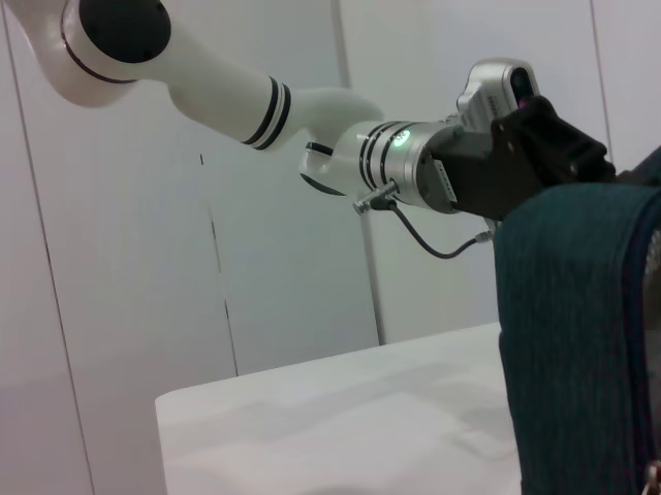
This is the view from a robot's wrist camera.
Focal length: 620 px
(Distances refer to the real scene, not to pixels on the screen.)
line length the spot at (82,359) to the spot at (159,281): 23 cm
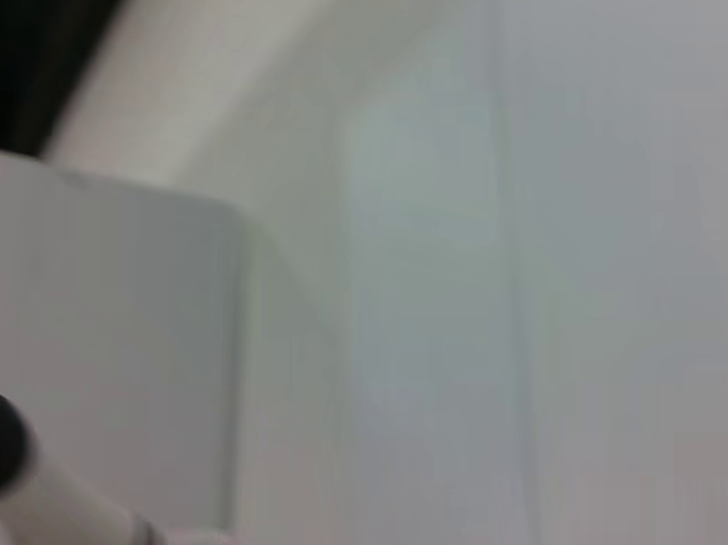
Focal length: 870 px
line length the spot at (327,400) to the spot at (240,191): 47 cm
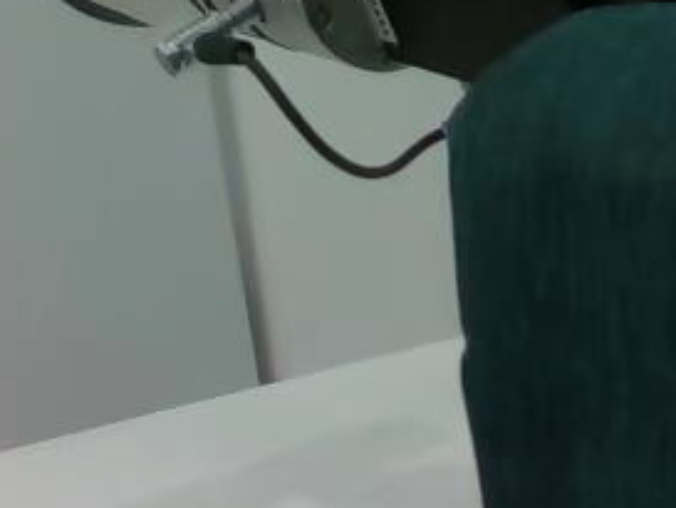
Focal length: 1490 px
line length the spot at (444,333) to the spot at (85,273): 40 cm
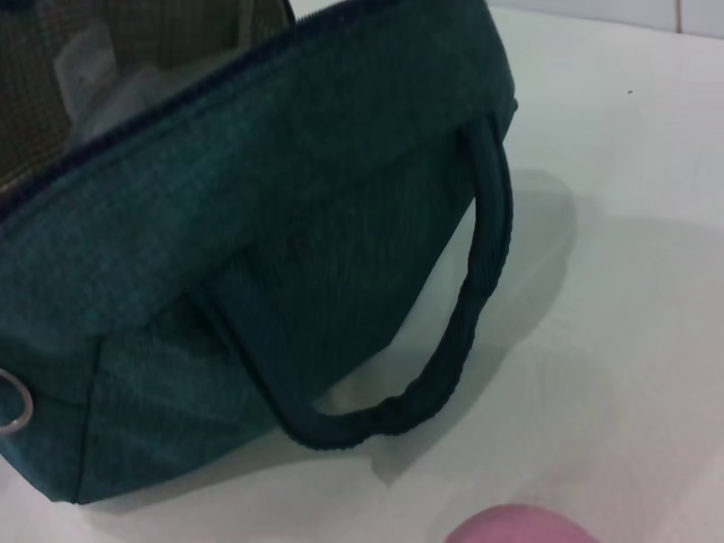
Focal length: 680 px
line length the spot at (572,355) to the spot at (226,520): 15 cm
